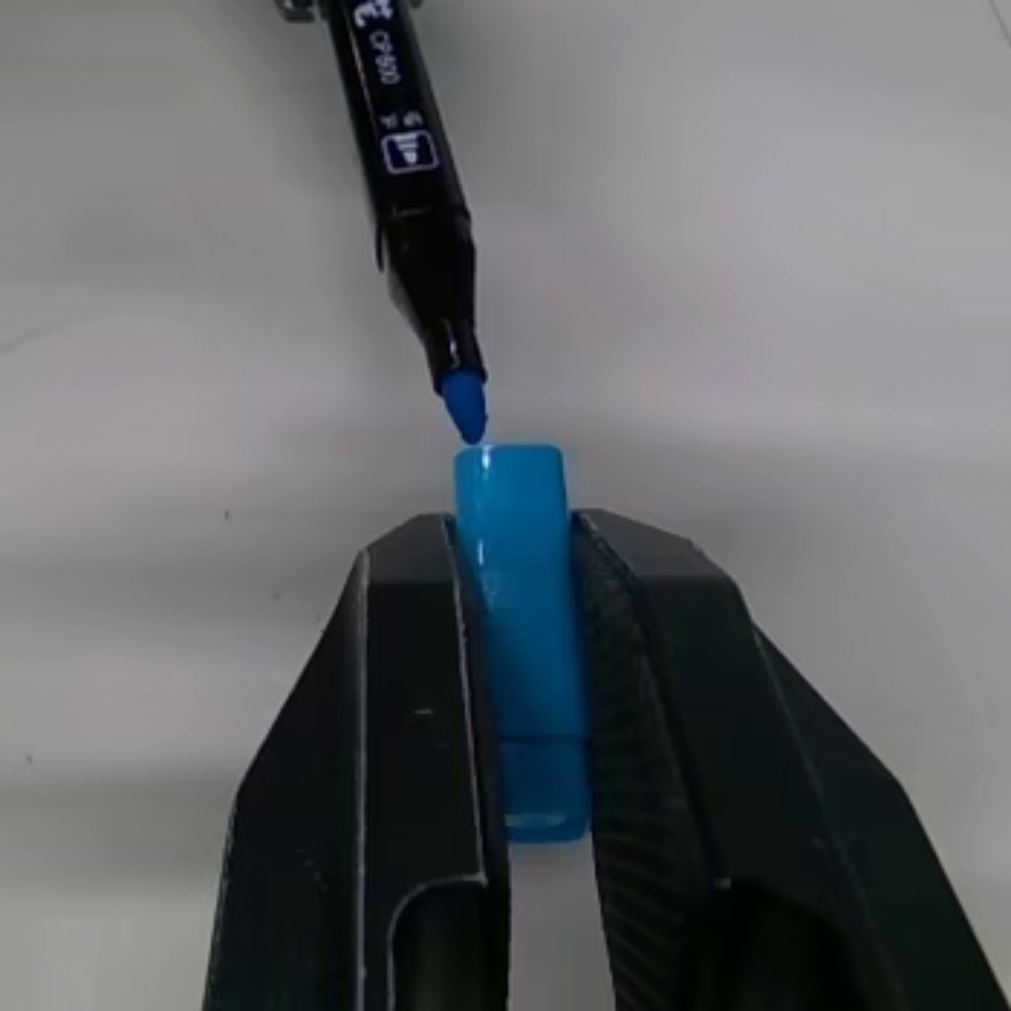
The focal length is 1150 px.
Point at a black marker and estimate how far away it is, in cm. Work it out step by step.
Pixel: (423, 244)
Edges: (357, 137), (436, 119)
Apparent size = √((436 − 357)² + (137 − 119)²) = 81 px
Real size ≈ 1.0 cm
Depth = focal length × real size / apparent size = 1150 × 1.0 / 81 = 14.2 cm
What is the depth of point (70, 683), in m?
0.158
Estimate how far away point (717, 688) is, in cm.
6.9
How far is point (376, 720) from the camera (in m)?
0.068
